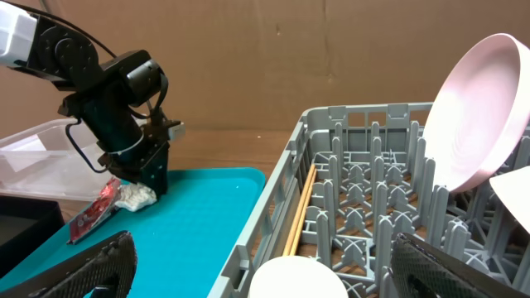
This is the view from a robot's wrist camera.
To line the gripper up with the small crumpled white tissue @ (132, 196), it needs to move 22 cm to the left.
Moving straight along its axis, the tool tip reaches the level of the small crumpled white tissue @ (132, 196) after 30 cm.
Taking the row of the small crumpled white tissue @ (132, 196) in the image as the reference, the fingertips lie below it.
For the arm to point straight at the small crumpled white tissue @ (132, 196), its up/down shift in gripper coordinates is 19 cm down.
